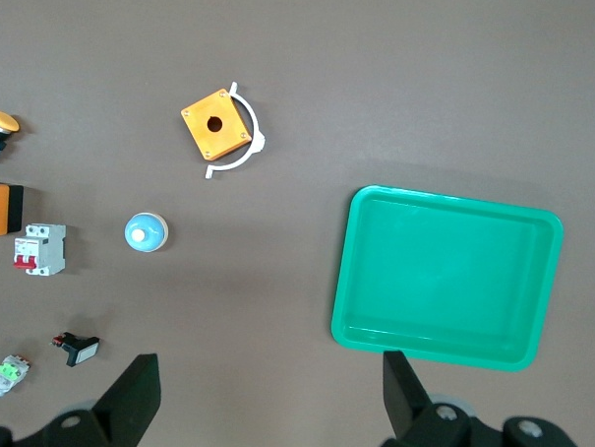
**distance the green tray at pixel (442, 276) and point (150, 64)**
roughly 568 mm

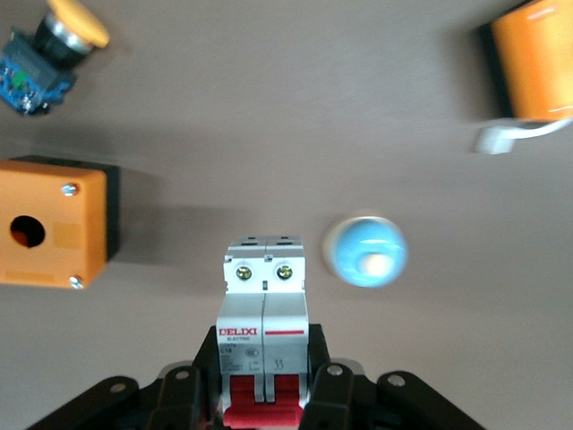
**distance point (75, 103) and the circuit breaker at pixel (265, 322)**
roughly 231 mm

